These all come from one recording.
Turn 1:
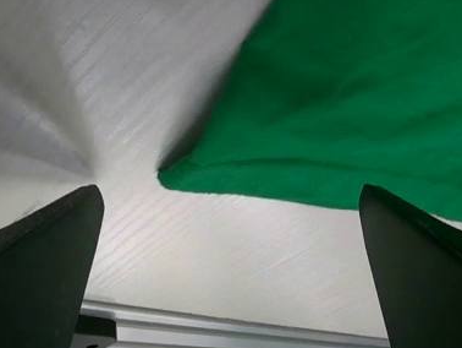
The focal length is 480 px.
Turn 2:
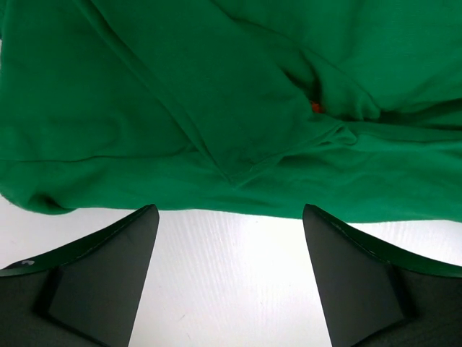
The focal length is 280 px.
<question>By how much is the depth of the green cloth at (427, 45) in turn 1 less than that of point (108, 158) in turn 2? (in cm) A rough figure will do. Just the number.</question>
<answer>4</answer>
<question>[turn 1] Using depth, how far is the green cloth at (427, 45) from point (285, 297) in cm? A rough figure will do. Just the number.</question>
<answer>19</answer>
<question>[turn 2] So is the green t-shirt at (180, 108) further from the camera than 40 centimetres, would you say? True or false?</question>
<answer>False</answer>
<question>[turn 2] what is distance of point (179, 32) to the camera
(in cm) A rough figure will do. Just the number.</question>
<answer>14</answer>
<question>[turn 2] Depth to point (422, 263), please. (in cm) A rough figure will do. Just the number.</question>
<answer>7</answer>
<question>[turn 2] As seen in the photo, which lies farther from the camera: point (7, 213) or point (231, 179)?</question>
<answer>point (7, 213)</answer>
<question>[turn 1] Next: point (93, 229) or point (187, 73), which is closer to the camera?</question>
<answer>point (187, 73)</answer>
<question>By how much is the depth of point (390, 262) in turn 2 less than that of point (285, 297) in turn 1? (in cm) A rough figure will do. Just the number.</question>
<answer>21</answer>
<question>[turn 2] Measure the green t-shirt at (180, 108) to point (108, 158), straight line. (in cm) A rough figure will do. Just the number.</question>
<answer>5</answer>
